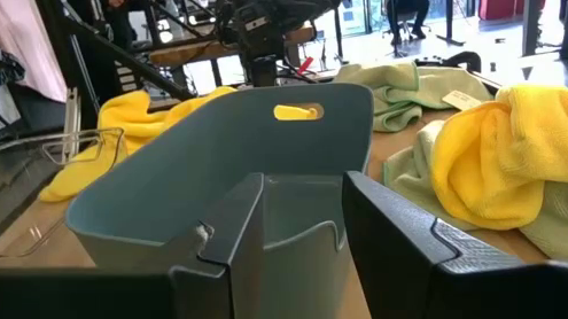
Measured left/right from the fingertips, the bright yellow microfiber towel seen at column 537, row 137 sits 6.8 in to the right.
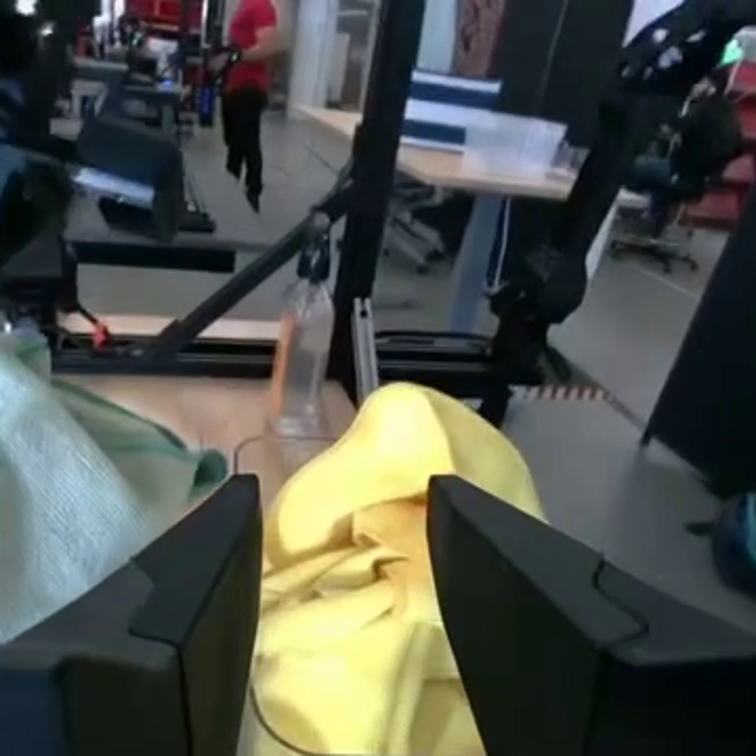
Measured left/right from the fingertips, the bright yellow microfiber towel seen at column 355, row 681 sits 0.9 in to the right.
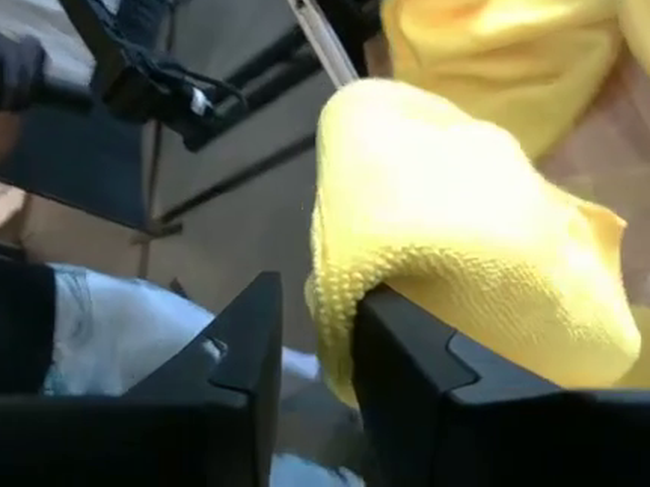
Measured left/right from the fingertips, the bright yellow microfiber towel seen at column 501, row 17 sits 6.3 in to the right.
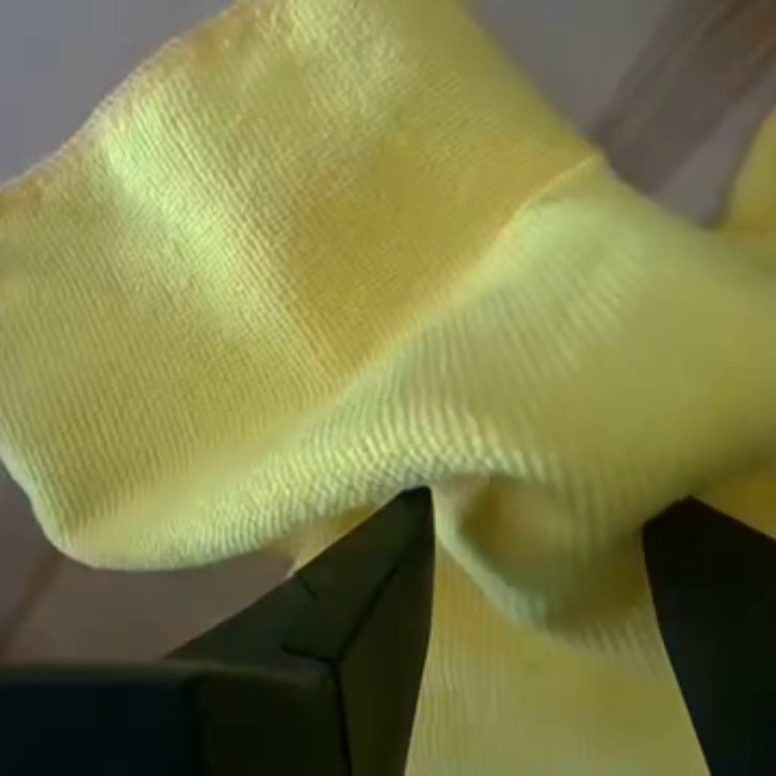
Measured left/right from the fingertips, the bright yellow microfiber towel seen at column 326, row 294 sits 1.8 in to the left.
